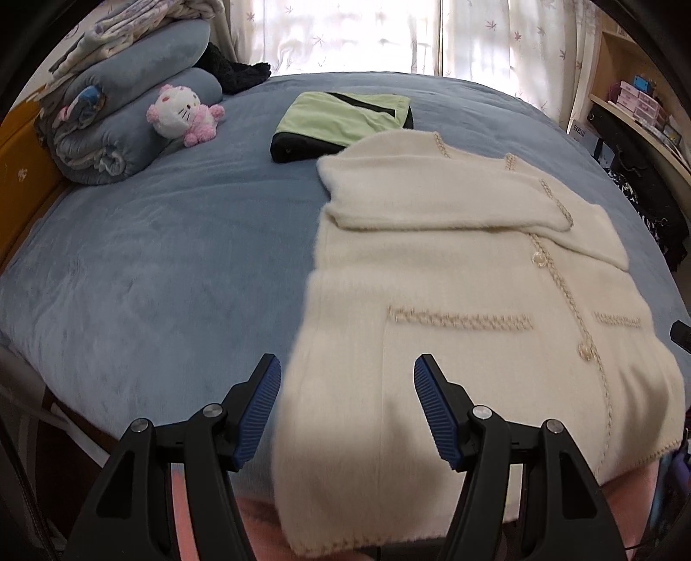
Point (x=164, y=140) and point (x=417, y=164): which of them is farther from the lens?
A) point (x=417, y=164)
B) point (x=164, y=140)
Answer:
B) point (x=164, y=140)
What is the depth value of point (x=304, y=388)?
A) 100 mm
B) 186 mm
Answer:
B) 186 mm
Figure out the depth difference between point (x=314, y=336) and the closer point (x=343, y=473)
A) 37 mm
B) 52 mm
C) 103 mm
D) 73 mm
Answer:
D) 73 mm
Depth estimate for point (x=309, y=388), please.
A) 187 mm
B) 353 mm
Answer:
A) 187 mm
